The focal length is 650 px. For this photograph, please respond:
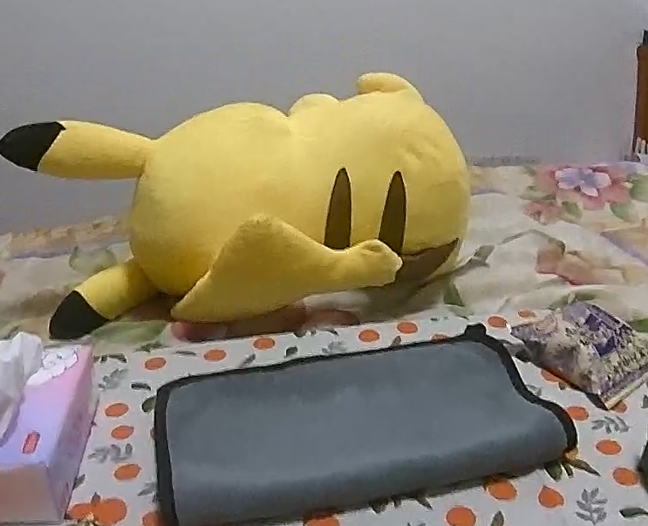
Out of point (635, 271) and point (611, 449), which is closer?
point (611, 449)

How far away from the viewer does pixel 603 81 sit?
1874mm

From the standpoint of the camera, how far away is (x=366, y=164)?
0.70 metres

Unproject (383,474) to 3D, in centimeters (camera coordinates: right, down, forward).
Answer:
(4.1, 14.0, 42.0)

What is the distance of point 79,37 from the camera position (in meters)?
1.56

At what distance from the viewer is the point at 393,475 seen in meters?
0.42

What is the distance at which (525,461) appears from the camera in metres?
0.44

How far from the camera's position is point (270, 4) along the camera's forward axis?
163.5 centimetres

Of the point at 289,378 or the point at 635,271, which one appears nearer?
the point at 289,378

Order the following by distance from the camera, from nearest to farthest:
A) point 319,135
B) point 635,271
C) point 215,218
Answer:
point 215,218 < point 319,135 < point 635,271

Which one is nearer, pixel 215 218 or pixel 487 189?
pixel 215 218

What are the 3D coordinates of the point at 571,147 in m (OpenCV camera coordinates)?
(0.781, -0.390, 1.944)

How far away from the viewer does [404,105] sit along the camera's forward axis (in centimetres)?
73.8

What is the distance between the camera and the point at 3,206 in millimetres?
1674

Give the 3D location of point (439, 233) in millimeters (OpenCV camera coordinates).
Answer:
(129, -36, 725)

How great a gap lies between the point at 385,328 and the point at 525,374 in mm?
149

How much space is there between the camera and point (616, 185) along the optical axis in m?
1.08

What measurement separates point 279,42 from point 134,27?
1.246 ft

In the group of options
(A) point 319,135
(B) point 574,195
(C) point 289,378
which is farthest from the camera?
(B) point 574,195

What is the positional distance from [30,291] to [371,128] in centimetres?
48.6

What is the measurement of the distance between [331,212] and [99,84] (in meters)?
1.17

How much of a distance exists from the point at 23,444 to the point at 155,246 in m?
0.32

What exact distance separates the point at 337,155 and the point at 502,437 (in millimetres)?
375
